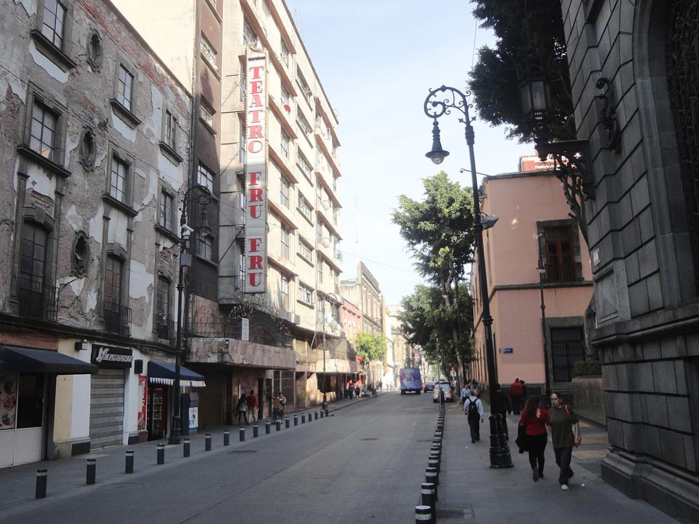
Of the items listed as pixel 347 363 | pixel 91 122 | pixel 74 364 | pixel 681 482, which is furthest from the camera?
pixel 347 363

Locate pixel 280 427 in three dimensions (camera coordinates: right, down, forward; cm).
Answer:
(-303, 725, 2706)

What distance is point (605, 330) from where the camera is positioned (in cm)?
980

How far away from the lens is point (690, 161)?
777cm

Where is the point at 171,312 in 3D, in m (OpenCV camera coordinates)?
(-6.90, 1.95, 23.88)

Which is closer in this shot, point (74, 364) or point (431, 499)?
point (431, 499)

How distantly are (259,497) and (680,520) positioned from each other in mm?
6287

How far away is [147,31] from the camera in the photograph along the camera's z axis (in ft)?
89.5

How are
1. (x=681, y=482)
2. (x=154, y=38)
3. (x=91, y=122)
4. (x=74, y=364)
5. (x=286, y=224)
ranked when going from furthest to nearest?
(x=286, y=224)
(x=154, y=38)
(x=91, y=122)
(x=74, y=364)
(x=681, y=482)

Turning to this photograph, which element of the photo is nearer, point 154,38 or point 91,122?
point 91,122

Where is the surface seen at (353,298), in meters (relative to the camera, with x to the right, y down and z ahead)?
(0.54, 4.73, 79.19)

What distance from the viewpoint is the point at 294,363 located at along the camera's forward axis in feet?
114

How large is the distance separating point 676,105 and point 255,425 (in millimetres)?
18258

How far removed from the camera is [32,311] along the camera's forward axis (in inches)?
607

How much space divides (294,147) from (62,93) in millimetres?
24184

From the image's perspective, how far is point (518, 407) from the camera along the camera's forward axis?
26.8 metres

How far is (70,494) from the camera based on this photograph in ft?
36.7

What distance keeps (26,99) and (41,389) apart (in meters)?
7.48

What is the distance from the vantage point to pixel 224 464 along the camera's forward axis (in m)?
15.0

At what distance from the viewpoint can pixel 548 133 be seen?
11.9 m

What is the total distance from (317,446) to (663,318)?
12.9 m

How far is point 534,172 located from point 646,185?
23654 mm

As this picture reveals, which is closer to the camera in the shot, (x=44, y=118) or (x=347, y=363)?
(x=44, y=118)
